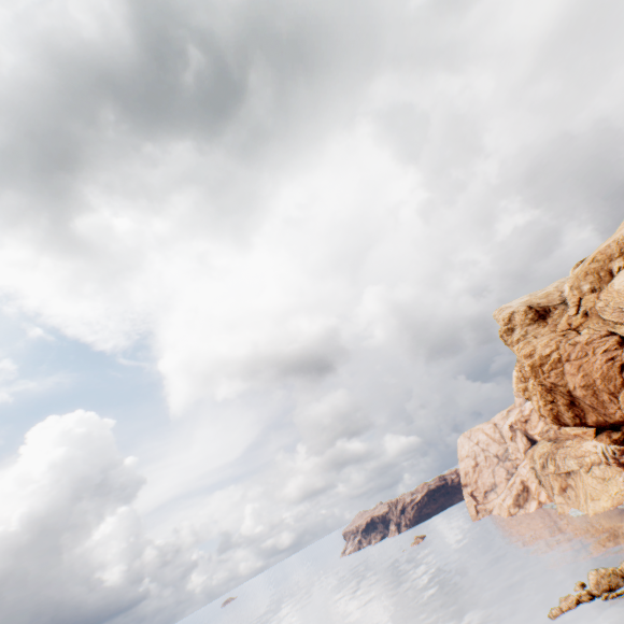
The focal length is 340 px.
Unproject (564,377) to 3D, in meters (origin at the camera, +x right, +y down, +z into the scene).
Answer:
(35.16, 8.96, 49.66)

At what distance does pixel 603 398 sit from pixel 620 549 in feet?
134

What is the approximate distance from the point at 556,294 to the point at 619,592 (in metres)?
45.9

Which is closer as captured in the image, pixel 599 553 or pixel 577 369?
pixel 577 369

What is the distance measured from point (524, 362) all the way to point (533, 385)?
4034 millimetres

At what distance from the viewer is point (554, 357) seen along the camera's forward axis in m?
51.1

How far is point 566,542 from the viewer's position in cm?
7847

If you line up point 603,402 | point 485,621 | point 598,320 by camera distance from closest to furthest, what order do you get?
point 603,402 → point 598,320 → point 485,621

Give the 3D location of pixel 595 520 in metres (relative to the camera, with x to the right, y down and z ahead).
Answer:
(64.04, 46.94, 81.73)

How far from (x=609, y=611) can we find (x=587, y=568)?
616 inches

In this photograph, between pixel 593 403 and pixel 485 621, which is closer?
pixel 593 403

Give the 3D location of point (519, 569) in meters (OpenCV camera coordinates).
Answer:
(44.74, 55.70, 78.04)

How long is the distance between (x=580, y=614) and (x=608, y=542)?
2303 centimetres

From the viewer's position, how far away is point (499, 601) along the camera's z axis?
6923cm

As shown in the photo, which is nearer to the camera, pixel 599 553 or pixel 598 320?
pixel 598 320

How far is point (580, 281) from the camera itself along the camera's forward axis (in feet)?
180

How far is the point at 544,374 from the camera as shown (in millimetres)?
51843

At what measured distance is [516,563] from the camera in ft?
268

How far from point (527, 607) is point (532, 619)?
14.4 ft

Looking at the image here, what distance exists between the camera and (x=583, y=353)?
1880 inches

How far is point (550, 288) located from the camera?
66.3 metres

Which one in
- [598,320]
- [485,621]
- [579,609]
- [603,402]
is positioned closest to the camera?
[603,402]

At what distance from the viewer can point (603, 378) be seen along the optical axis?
148 ft
